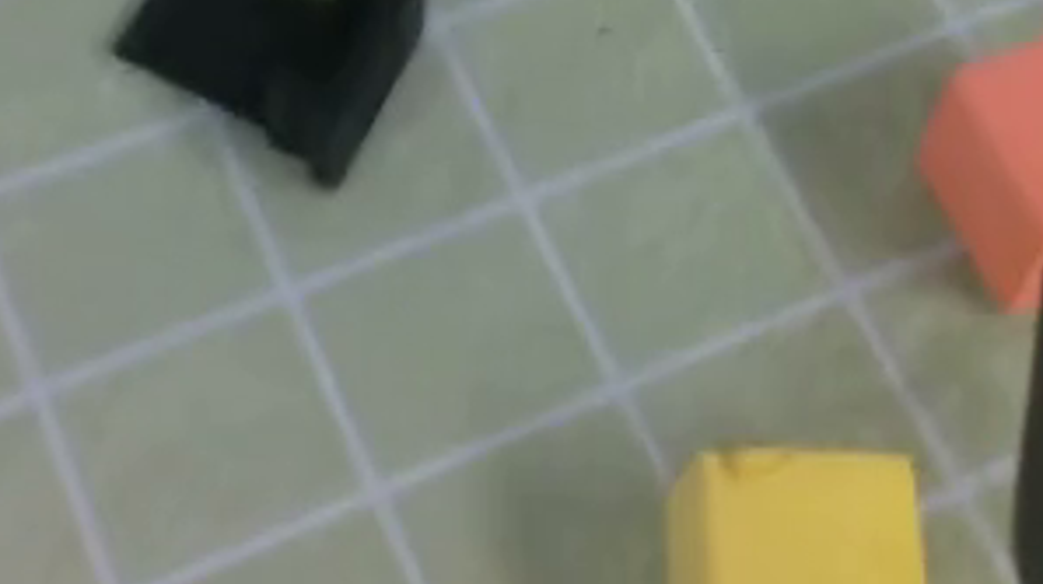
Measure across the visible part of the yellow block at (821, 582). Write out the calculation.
Physical size ≈ 4.3 cm
Endpoints: (666, 582), (925, 582)
Size in pixels = 925 − 666 = 259 px
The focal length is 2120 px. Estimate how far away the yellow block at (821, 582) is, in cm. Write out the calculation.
Distance from the camera = focal length × physical size ÷ size in pixels = 2120 × 4.3 ÷ 259 = 35.2 cm
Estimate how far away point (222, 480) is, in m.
0.38
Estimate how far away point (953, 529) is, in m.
0.38
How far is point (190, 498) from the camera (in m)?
0.37
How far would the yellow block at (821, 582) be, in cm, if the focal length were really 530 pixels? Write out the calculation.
Distance from the camera = focal length × physical size ÷ size in pixels = 530 × 4.3 ÷ 259 = 8.8 cm
